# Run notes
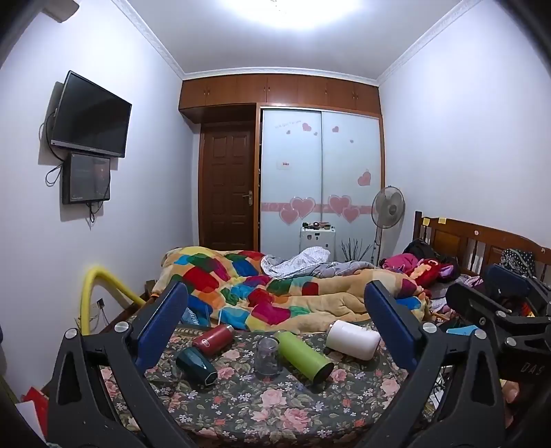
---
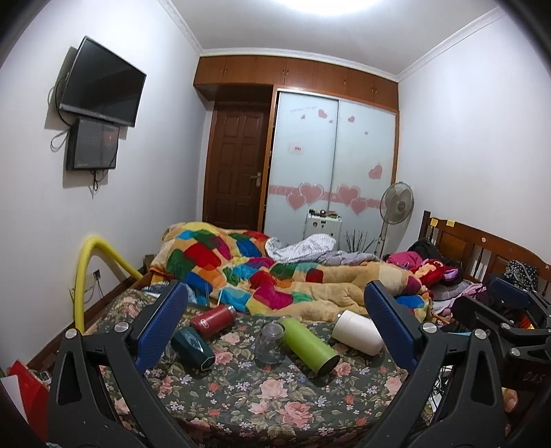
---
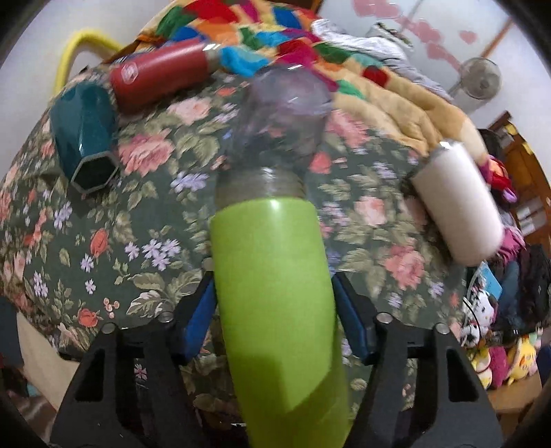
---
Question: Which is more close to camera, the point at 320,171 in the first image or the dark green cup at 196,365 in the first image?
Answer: dark green cup at 196,365 in the first image

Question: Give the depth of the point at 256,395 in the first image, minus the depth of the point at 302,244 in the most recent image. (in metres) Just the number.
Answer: 0.26

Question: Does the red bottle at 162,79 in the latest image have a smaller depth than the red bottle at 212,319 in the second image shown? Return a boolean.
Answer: True

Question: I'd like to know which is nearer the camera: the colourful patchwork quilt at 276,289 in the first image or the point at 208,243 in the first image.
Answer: colourful patchwork quilt at 276,289 in the first image

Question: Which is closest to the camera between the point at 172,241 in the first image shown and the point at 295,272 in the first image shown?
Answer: point at 295,272 in the first image shown

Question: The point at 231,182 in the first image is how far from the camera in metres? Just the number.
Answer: 3.01

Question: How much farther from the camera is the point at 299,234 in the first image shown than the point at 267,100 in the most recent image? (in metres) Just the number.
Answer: 2.37

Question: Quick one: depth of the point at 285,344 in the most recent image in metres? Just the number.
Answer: 0.08

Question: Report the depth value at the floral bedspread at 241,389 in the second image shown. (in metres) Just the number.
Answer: 0.33

